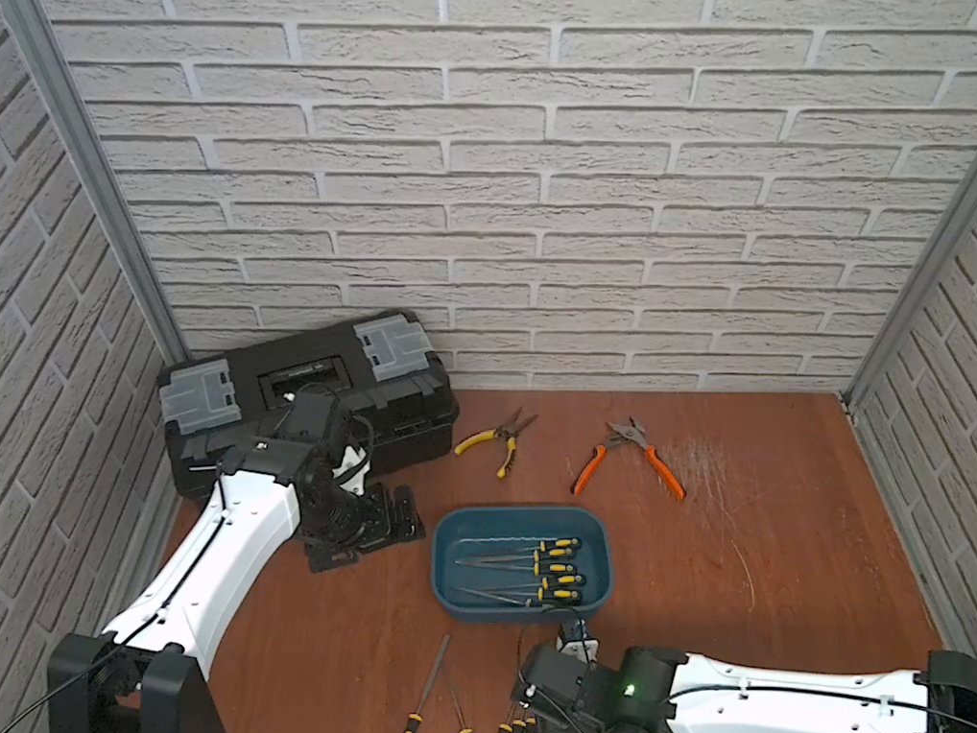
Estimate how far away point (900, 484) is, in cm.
115.5
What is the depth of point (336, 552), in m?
0.76
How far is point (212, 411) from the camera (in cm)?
95.6
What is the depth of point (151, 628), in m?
0.46
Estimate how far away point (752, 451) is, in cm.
115.6
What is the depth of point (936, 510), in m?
1.06
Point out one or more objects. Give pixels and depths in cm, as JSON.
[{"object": "black plastic toolbox", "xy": [216, 407], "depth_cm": 96.1}, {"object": "yellow handled pliers", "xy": [511, 428], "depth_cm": 117.3}, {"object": "orange handled pliers", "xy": [619, 436], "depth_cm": 116.3}]
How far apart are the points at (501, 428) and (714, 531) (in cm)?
37.8
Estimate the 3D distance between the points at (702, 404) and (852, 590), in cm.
39.6
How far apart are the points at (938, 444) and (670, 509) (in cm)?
40.8
